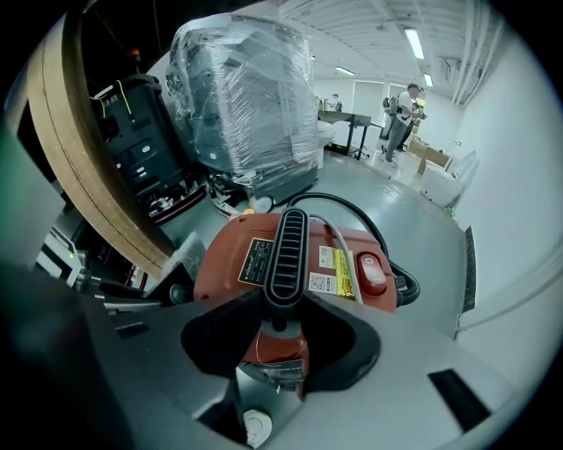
Relative to the camera, is the point at column 220, row 264 nearer than the point at column 348, row 118?
yes
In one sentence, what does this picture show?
A fisheye view from a gripper shows a red machine with a black handle in a white-walled room, with a bulky plastic-wrapped object behind it and a person standing in the background.
what depth is the surface at column 297, row 267 at
10.8 centimetres
How far from the camera would you say the surface at column 350, row 267 is?
13.5 centimetres
Does the surface at column 342, row 206 sit beyond the 200 centimetres mark from the camera?
no
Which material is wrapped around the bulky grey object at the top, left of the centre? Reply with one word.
Plastic
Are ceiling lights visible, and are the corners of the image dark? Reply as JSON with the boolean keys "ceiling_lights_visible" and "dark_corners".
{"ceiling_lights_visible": true, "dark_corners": true}
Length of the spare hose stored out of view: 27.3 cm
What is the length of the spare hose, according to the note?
It is 27.3 cm
